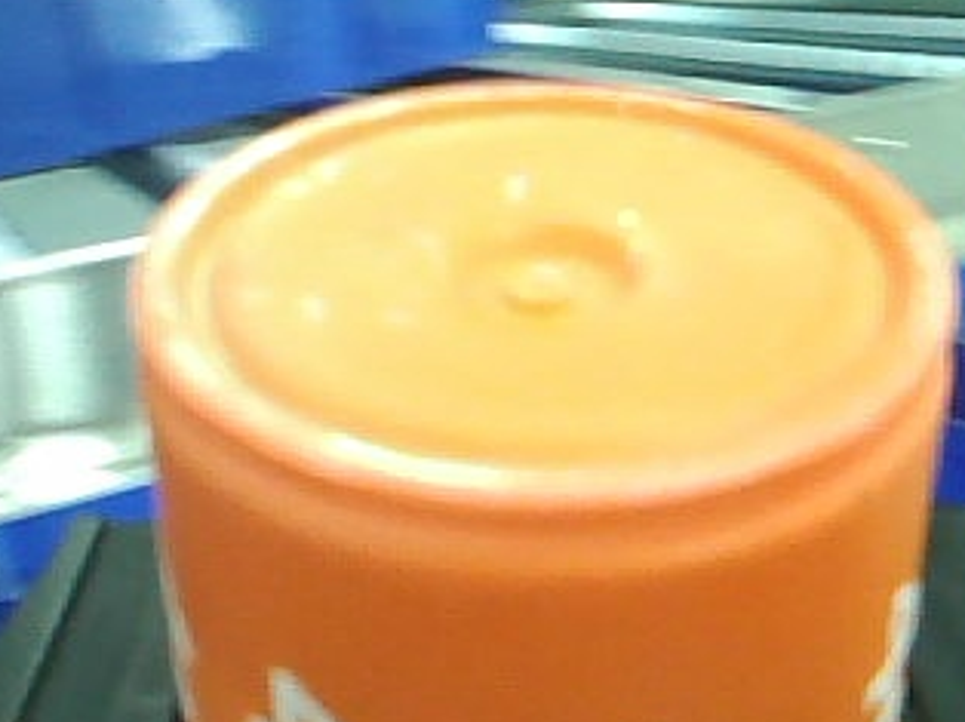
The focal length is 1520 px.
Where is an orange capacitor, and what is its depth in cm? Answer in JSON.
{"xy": [554, 529], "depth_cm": 7.0}
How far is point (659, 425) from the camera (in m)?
0.07
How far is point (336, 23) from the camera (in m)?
1.09
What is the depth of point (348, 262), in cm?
8.6
